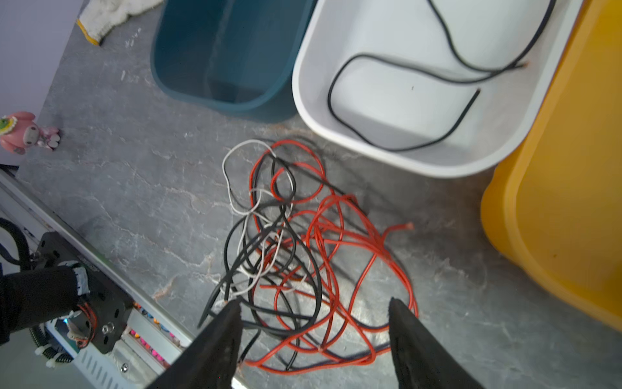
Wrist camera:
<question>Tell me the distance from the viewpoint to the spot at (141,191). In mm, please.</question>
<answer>297mm</answer>
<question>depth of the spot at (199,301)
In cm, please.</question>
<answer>25.6cm</answer>
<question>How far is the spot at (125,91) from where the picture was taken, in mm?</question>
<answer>325mm</answer>
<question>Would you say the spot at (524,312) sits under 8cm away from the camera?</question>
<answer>no</answer>
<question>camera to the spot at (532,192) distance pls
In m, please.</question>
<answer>0.176m</answer>
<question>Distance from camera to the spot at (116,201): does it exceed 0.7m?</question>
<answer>no</answer>
